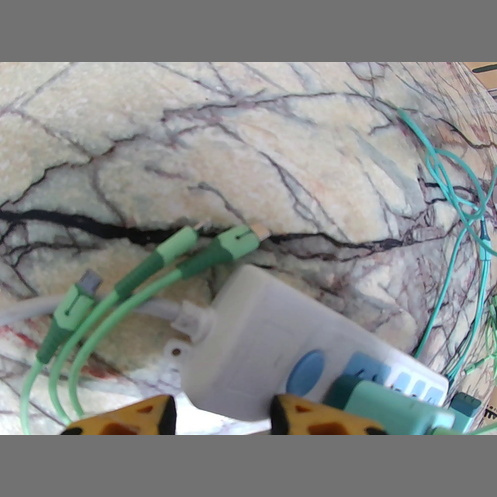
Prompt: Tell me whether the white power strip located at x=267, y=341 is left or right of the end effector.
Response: Right

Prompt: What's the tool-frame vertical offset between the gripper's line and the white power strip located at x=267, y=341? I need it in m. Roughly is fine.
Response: Up 0.02 metres

